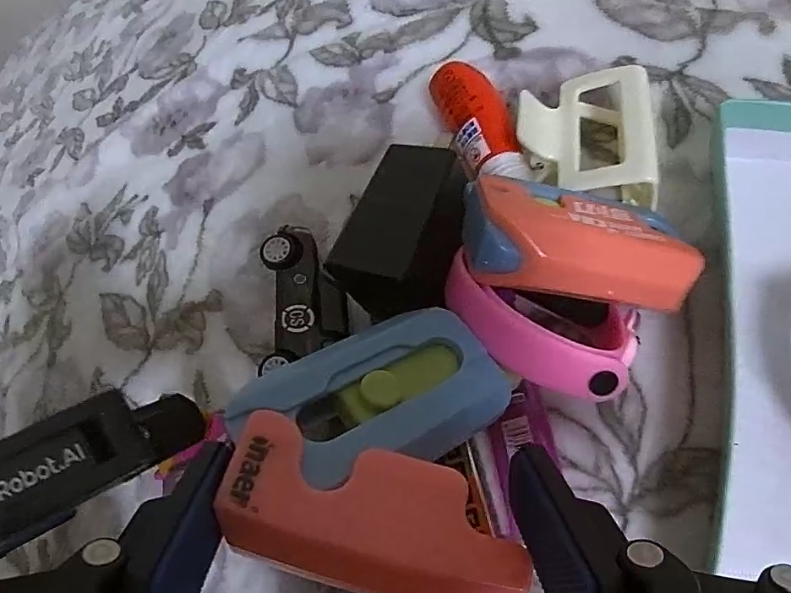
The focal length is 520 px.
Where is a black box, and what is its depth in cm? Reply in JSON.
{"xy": [400, 219], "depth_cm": 15.7}
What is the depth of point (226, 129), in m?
0.269
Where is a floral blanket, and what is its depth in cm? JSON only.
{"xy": [188, 138], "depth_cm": 28.0}
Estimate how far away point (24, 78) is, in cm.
51.0
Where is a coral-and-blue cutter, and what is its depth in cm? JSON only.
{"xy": [371, 477], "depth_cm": 10.2}
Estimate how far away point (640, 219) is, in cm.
13.8
